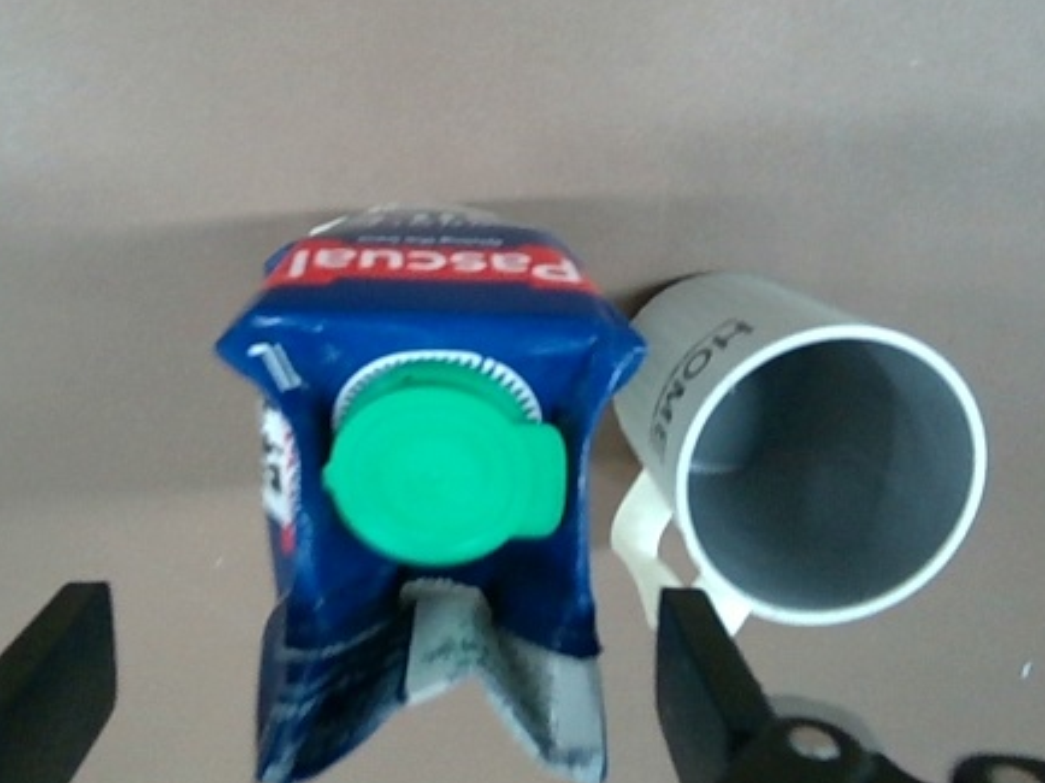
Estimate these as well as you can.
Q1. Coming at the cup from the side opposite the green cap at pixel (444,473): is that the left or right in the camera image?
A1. Right

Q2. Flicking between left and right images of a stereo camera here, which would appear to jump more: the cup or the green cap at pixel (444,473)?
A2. The green cap

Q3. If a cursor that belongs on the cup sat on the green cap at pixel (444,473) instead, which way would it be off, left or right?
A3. Left

